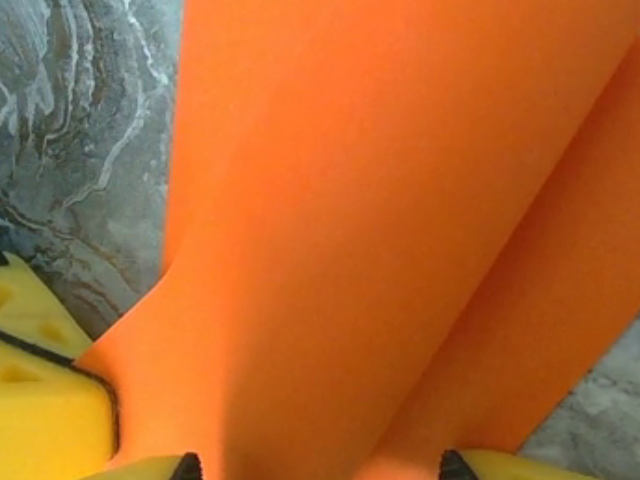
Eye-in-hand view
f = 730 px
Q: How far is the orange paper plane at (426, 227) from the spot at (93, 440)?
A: That's roughly 6.5 centimeters.
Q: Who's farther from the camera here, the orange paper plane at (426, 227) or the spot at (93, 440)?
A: The spot at (93, 440) lies farther out.
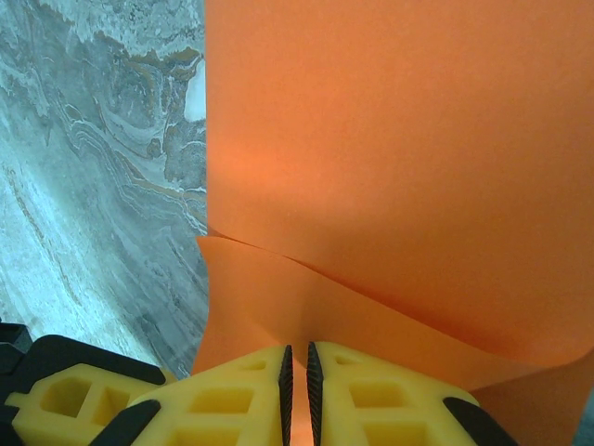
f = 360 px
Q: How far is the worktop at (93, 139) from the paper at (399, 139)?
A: That's roughly 13.7 centimeters.
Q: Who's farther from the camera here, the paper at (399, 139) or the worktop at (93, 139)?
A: The worktop lies farther out.
